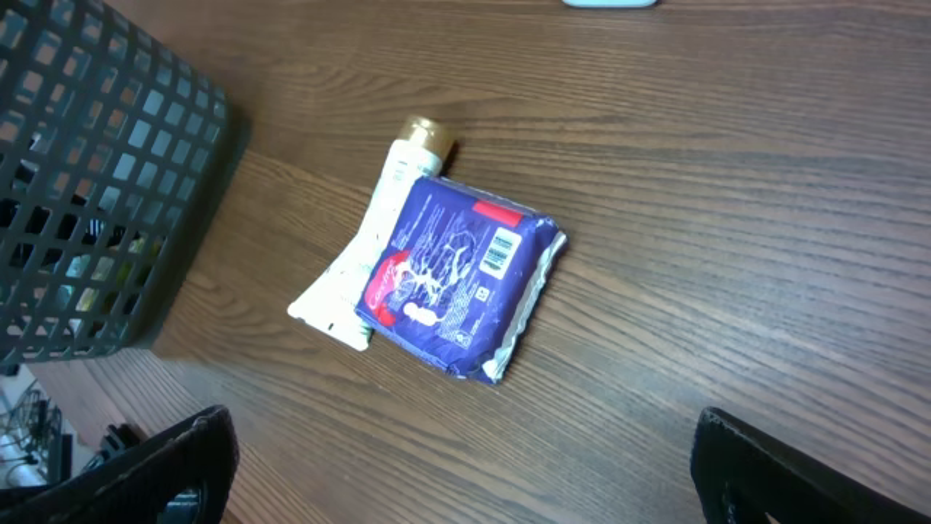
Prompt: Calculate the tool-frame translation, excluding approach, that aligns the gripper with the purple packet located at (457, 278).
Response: Shift 4 mm to the left and 81 mm down.

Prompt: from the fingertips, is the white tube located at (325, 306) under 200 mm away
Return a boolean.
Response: False

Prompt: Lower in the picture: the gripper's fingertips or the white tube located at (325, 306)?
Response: The gripper's fingertips are lower in the picture.

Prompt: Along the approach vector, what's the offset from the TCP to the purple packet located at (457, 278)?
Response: About 230 mm.

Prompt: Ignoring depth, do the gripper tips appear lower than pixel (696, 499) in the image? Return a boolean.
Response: False.

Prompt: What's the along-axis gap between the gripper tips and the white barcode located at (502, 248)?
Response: 229 mm in the pointing direction.

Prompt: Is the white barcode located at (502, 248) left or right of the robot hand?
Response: Confirmed: right.

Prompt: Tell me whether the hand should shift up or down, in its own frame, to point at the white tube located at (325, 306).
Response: In the gripper's own frame, the vertical direction toward the white tube located at (325, 306) is down.

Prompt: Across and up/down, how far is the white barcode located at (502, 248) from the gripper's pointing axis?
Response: Aligning the claw with the white barcode located at (502, 248) in the gripper frame takes 27 mm to the right and 58 mm down.

